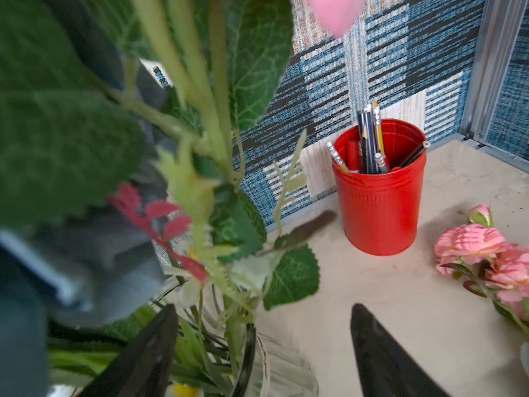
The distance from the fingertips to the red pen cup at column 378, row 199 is 8.8 in.
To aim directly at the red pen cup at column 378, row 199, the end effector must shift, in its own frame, down.
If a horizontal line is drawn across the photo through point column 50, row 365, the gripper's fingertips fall above it.
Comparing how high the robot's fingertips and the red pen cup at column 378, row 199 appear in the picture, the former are lower.
